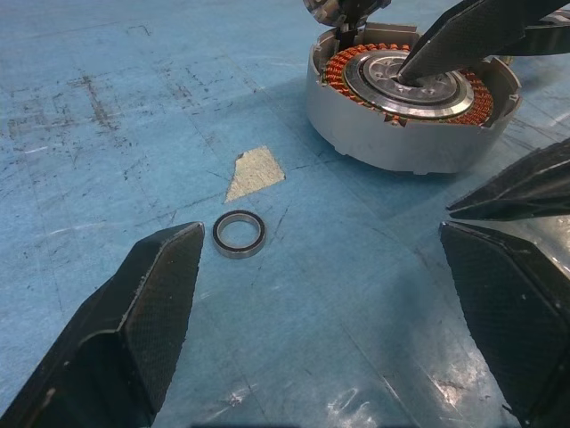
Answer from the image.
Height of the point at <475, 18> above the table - 6 centimeters
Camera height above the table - 11 centimeters
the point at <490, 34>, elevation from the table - 5 centimeters
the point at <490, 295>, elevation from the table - 4 centimeters
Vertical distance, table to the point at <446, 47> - 4 centimeters
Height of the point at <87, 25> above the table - 0 centimeters
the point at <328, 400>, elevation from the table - 0 centimeters
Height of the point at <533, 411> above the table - 4 centimeters
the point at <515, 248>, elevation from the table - 5 centimeters
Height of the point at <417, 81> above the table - 3 centimeters
